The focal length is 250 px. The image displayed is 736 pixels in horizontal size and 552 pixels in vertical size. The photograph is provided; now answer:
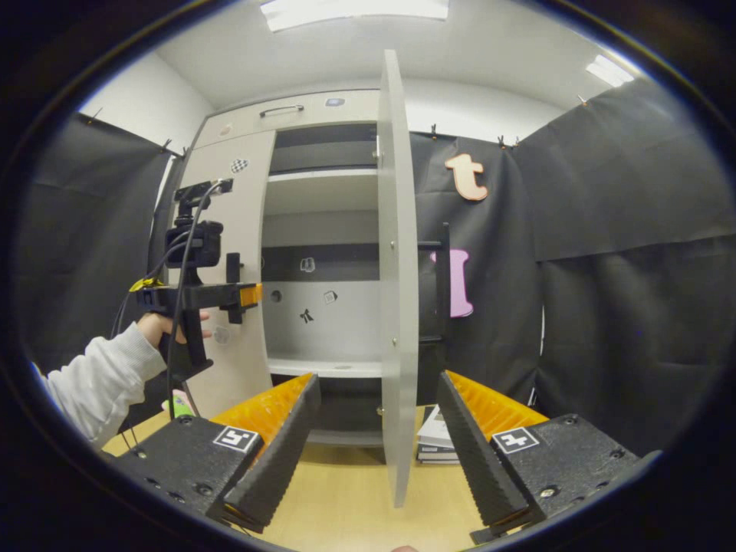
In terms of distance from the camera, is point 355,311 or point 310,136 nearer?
point 310,136

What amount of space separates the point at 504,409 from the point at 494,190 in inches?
15.63

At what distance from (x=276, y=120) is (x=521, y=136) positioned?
483 millimetres

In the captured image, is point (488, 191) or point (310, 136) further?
point (488, 191)

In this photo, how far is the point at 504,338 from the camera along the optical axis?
338 millimetres

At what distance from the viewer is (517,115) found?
0.38 m

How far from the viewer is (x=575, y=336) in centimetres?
26.0

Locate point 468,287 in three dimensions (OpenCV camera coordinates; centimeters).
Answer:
(15.2, 2.0, 34.7)

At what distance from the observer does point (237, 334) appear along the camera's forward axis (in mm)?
158

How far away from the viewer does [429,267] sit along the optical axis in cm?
35.0

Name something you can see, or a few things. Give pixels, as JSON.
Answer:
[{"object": "light wooden desk", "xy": [345, 491]}, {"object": "light sleeve", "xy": [96, 379]}]

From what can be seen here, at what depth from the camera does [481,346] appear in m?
0.34

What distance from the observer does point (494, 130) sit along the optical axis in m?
0.37

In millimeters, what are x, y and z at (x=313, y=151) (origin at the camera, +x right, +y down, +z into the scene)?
(-55, -139, 209)

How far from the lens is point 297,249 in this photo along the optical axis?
0.27m

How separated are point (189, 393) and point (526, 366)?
1.562 feet

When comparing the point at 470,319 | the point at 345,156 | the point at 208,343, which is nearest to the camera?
the point at 208,343

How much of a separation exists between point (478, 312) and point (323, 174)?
30.8 centimetres
